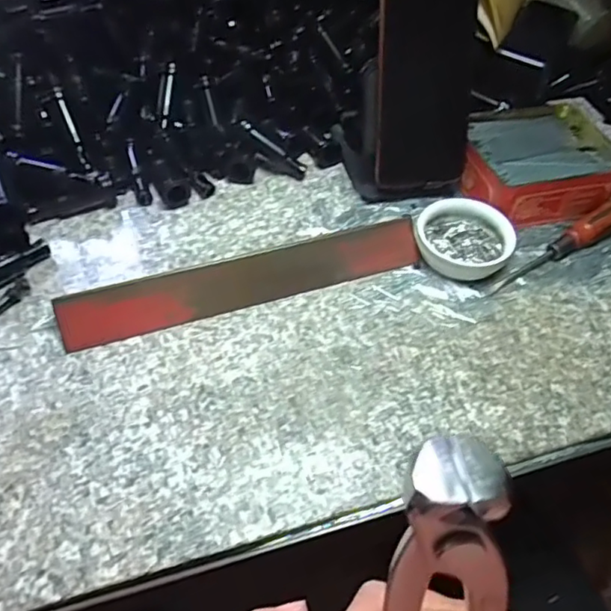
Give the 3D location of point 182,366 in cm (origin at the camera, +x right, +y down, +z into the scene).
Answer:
(-8.0, 4.0, 39.1)

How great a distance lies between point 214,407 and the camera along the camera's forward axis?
1.219 feet

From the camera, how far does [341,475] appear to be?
346 mm

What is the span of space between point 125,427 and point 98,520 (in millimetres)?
56

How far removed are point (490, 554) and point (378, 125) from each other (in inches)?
15.14

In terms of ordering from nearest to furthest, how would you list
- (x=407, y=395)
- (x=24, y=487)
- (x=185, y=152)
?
(x=24, y=487)
(x=407, y=395)
(x=185, y=152)

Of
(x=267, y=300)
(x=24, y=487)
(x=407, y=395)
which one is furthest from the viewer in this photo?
(x=267, y=300)

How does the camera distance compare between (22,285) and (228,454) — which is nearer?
(228,454)

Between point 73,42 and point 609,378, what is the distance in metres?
0.50

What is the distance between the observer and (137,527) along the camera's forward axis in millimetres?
323

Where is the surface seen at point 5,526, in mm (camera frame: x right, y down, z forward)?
(-159, 117, 321)

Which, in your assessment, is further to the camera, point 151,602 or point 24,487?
point 151,602

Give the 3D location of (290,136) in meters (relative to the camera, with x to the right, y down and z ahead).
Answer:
(-0.013, -0.153, 0.540)

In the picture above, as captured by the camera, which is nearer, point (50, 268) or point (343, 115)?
point (50, 268)

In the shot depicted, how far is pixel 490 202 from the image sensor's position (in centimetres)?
47.3

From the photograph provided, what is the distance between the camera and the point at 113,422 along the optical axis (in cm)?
36.2

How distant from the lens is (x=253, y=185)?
51.4cm

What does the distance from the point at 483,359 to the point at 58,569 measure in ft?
0.93

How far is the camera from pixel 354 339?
0.41 meters

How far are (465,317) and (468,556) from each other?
0.973 ft

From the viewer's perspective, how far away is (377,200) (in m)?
0.50

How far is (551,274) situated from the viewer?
1.517 ft

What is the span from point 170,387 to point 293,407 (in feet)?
0.26
